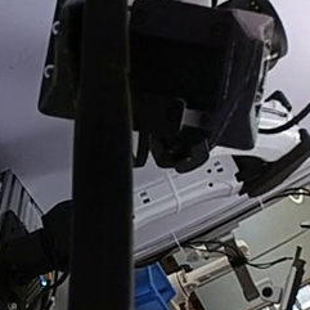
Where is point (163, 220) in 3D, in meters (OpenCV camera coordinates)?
(0.019, 0.128, 0.851)

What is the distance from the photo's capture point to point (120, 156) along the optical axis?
90 millimetres

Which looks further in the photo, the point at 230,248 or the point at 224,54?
the point at 230,248

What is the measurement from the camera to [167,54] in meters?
0.213

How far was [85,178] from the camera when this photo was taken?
0.280ft

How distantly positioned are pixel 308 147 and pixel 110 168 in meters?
0.479

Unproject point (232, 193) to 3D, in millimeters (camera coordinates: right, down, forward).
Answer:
(103, 52, 580)

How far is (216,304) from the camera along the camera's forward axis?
5295mm

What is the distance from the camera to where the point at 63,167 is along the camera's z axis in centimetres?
75.9

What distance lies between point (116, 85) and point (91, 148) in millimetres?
17

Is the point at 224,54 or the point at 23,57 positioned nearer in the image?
the point at 224,54

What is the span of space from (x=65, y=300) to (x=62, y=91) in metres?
0.591

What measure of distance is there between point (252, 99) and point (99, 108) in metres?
0.089

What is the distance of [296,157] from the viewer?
53.3 centimetres

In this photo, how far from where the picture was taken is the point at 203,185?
57.1 cm

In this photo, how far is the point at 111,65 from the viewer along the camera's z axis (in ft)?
0.326

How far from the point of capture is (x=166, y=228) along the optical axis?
0.861 meters

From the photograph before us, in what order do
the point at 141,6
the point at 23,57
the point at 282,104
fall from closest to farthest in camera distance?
the point at 141,6
the point at 282,104
the point at 23,57

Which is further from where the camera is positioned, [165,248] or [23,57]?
[165,248]

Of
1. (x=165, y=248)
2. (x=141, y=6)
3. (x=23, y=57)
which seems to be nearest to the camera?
(x=141, y=6)

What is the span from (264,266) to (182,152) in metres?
0.645

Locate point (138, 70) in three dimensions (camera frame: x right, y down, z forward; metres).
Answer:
(-0.008, -0.043, 0.219)

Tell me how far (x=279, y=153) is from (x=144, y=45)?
0.358 meters
